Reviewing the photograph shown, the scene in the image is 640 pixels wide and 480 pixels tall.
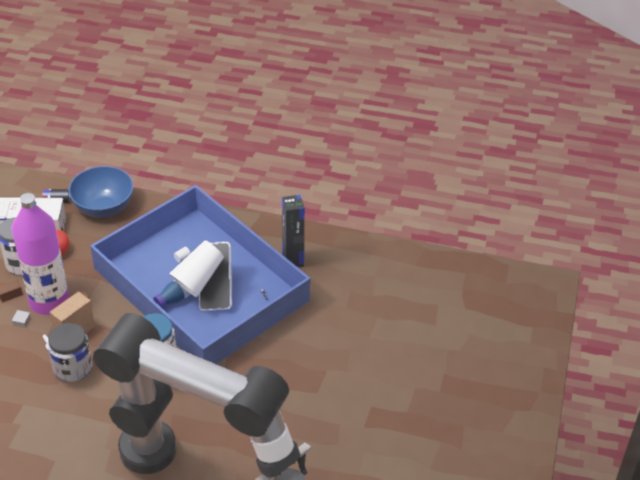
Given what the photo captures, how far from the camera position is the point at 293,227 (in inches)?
104.75

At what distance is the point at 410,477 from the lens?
2.366m

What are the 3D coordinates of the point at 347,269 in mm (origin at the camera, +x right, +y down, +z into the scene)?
(63, 67, 2757)

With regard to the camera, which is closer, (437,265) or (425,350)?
(425,350)

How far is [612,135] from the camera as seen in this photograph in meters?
4.419

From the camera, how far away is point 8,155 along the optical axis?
428.5 centimetres

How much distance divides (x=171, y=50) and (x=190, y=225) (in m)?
2.040

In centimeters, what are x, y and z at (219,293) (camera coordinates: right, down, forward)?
(-22.1, 11.8, 265.0)

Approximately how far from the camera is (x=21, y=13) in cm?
489.3

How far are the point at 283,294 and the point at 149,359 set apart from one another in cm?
51.8

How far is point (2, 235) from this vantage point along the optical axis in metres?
2.649

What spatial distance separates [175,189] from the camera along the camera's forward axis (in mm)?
4176

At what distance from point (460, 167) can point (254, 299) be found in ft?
5.797

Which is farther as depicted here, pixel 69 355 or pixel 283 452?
pixel 69 355

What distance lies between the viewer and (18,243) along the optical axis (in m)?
2.499

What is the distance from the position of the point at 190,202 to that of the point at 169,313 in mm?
321

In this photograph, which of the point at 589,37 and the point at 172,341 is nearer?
the point at 172,341
